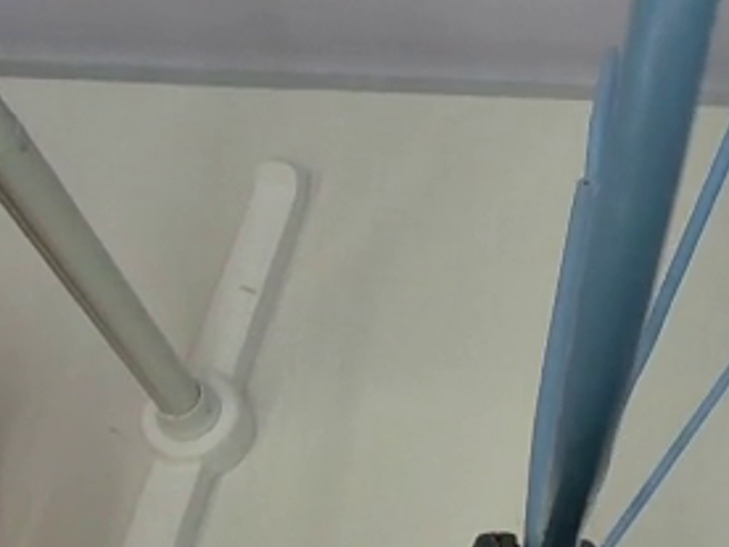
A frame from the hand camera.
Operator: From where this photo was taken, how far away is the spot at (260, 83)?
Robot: 78.7 cm
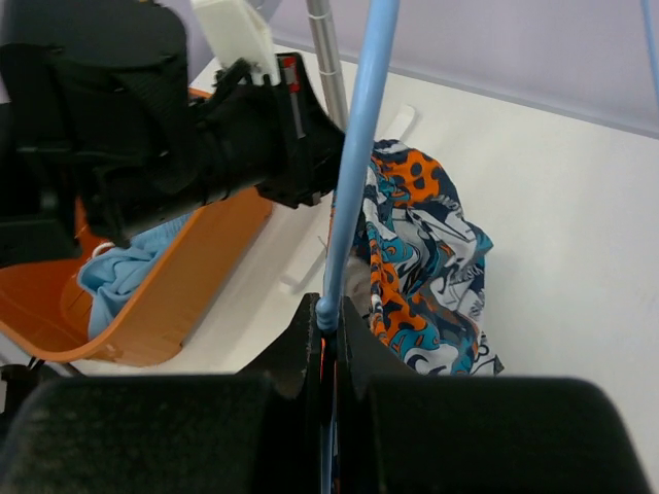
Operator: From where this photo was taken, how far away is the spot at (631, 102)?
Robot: 58.4 cm
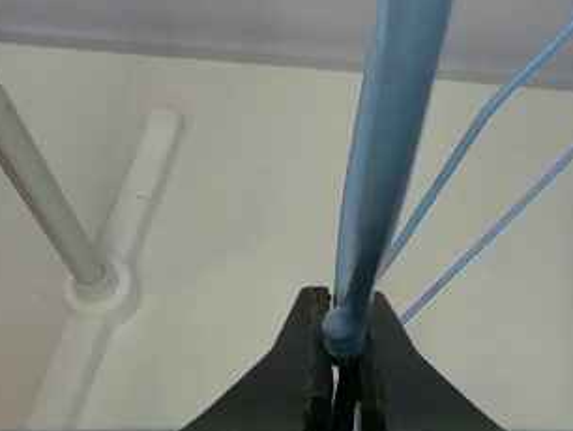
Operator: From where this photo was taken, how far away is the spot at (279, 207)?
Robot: 65.7 cm
